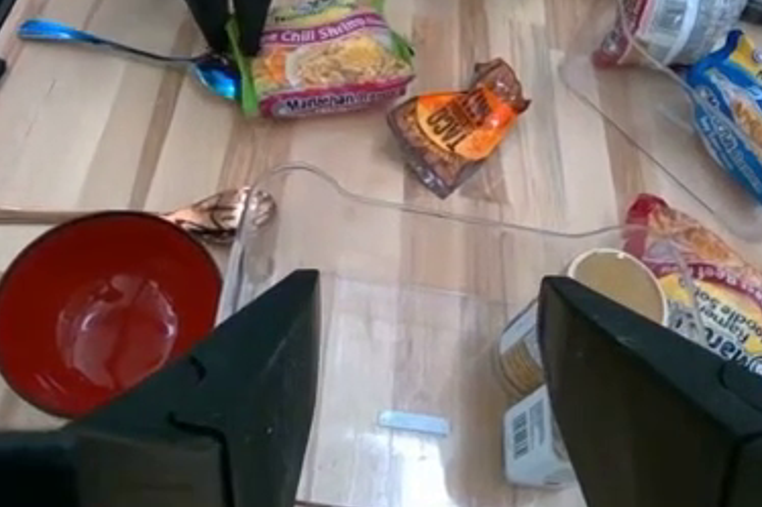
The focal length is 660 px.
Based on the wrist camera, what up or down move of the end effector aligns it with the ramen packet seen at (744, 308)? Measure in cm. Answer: 17.8 down
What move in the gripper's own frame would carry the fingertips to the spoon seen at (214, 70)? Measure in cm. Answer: 13.0 to the left, 3.7 down and 40.7 forward
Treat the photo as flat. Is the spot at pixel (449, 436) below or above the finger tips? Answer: below
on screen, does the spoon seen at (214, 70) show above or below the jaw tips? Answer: above
